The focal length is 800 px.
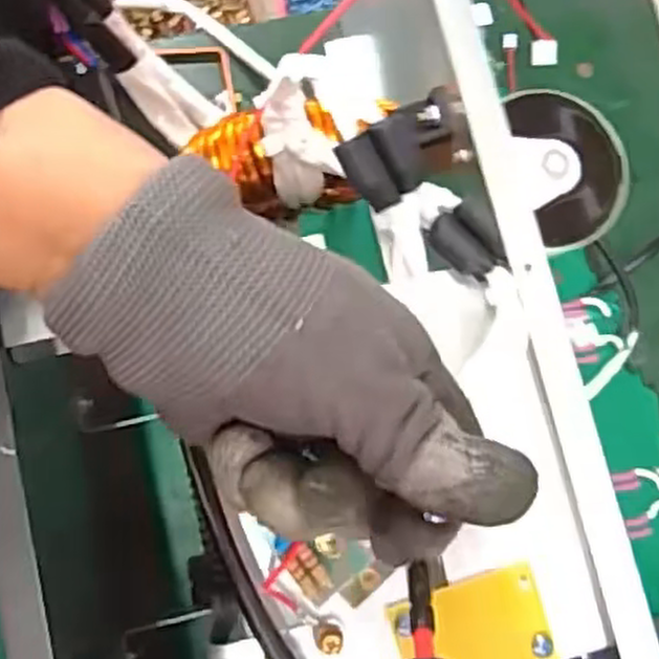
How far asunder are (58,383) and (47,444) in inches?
1.33

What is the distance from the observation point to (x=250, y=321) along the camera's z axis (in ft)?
0.67

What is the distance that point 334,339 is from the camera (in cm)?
20.5

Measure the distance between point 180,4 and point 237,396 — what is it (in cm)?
42.0

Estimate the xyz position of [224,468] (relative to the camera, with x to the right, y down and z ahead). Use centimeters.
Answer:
(-3.0, 4.0, 24.0)

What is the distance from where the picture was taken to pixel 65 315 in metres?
0.22

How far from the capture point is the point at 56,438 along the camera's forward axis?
460 mm

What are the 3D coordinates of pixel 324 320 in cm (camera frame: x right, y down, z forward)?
(-0.1, -0.3, 20.5)

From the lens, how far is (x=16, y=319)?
0.29 meters

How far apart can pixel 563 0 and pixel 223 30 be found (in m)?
0.24

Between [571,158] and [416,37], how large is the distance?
24.8 centimetres

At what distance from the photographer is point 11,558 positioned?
0.28 metres

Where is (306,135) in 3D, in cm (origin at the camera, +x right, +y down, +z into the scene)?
(-1.0, -8.3, 33.6)

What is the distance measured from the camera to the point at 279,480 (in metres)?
0.23

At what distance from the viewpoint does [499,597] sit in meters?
0.33

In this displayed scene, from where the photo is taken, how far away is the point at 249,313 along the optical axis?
20.4 cm

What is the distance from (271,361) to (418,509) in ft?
0.19
